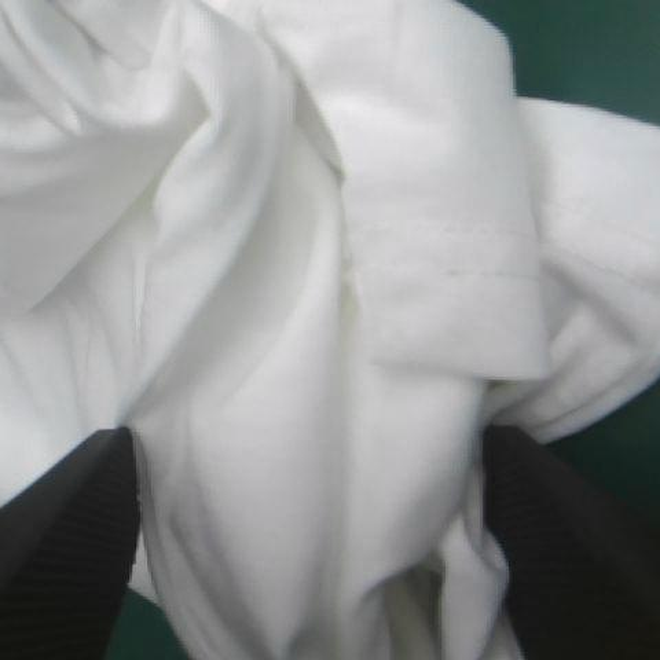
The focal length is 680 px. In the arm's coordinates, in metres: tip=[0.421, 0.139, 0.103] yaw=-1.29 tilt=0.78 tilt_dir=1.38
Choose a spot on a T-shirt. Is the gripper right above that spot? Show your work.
T-shirt: pixel (271, 275)
Spot straight below the gripper: (302, 476)
Error right in the image ≈ 0.002 m
Error up in the image ≈ 0.036 m
Image right, in the arm's axes = (cos(yaw), sin(yaw)) = (cos(-1.29), sin(-1.29)) = (0.277, -0.961)
Image up, in the arm's axes = (-sin(yaw), cos(yaw)) = (0.961, 0.277)
Move = error right × image right + error up × image up = 0.002 × (0.277, -0.961) + 0.036 × (0.961, 0.277) = (0.035, 0.008) m
Goal = tip + move = (0.421, 0.139) + (0.035, 0.008) = (0.456, 0.147) m
Distance to move = √(0.035² + 0.008²) = 0.036 m
Lined up (within 0.02 m)? 0.036 ≥ 0.02, so no
